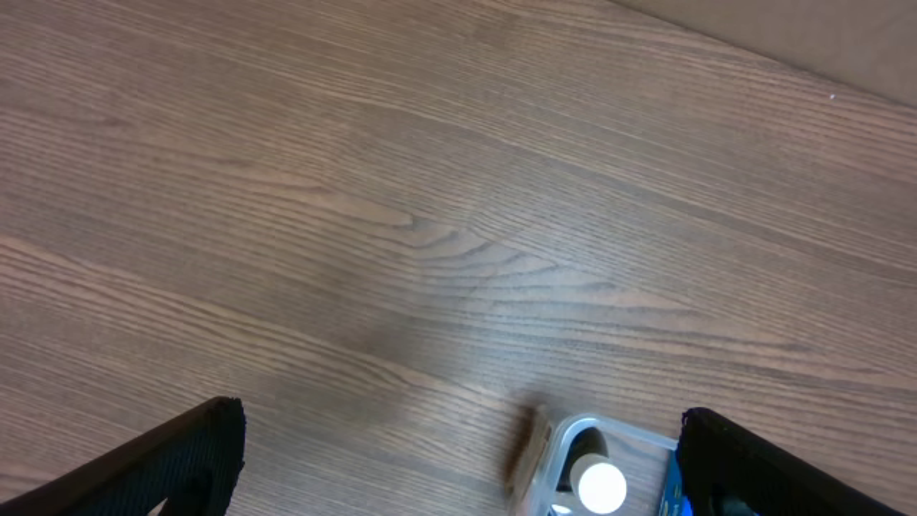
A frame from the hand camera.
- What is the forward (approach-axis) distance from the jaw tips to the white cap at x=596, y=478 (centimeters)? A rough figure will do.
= 12
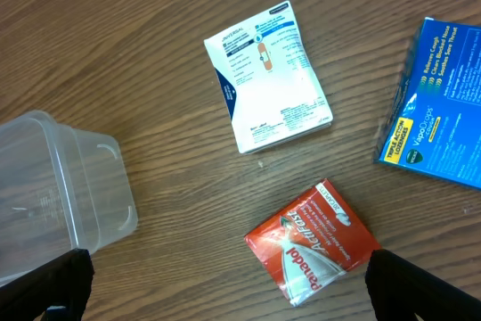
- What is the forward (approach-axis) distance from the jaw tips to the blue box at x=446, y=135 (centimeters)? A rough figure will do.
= 12
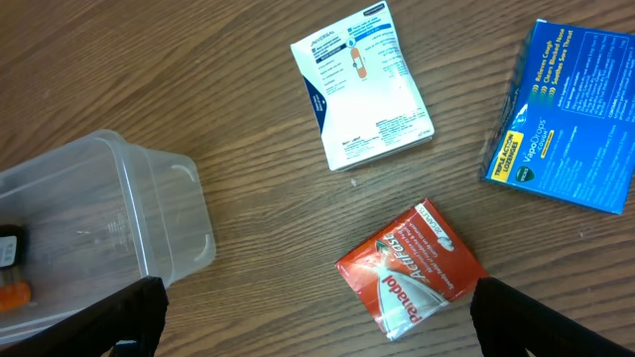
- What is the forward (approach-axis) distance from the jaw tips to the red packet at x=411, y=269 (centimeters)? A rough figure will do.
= 11
